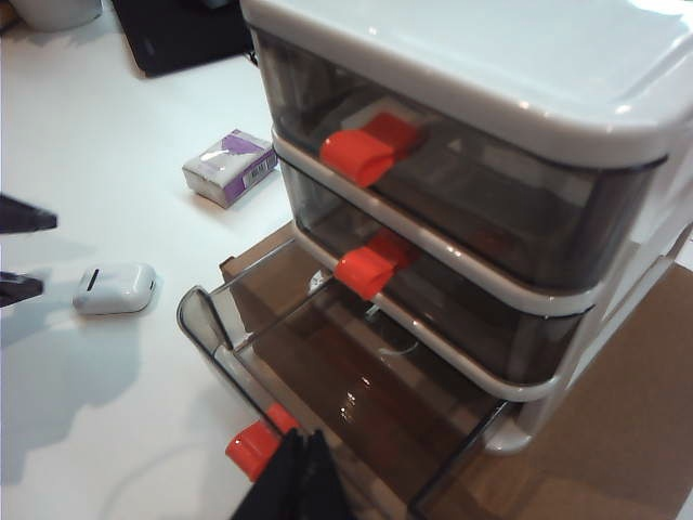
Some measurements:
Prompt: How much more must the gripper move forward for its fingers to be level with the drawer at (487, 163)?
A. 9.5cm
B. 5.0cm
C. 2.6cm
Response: B

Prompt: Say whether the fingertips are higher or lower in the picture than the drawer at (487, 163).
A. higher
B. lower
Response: B

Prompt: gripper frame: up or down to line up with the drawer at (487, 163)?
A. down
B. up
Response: B

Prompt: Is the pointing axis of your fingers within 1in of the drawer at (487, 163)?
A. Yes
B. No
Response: B

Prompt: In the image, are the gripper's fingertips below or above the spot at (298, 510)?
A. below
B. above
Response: B

